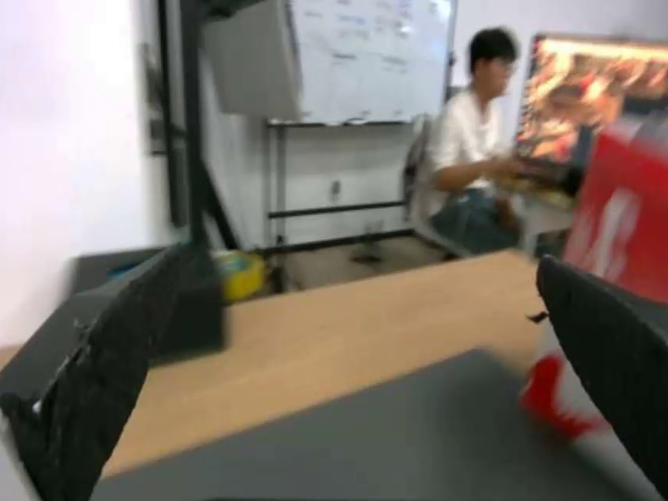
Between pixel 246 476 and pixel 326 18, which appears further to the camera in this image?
pixel 326 18

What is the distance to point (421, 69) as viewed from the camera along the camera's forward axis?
10.171 feet

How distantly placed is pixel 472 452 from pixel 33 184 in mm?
628

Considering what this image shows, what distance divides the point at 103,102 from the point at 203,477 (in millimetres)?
401

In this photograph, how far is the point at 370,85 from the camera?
2.929m

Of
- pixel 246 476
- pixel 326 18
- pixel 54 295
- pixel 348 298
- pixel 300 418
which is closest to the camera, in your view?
pixel 246 476

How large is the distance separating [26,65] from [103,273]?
0.713ft

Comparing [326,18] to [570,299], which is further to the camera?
[326,18]

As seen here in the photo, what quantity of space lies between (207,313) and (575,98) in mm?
1409

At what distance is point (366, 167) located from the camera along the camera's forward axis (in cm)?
326.0

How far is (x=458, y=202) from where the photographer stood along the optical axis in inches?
81.48

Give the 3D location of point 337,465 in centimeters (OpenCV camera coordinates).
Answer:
(0.4, 18.1, 42.0)

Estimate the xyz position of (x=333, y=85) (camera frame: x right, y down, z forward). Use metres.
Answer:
(-0.001, -0.906, 2.780)

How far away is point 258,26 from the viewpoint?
4.915 ft

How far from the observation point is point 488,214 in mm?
1973

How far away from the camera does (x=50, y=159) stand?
507 mm

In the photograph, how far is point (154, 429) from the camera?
1.444 ft

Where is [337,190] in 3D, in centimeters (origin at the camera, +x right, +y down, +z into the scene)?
(3.2, -37.6, 318.7)

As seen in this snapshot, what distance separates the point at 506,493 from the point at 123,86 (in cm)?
62.2

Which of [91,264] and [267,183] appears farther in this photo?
[267,183]

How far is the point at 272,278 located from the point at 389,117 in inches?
55.11

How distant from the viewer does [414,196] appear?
2.259 m

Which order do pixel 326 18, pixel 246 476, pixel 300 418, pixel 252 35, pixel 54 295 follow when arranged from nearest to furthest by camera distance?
pixel 246 476 → pixel 300 418 → pixel 54 295 → pixel 252 35 → pixel 326 18
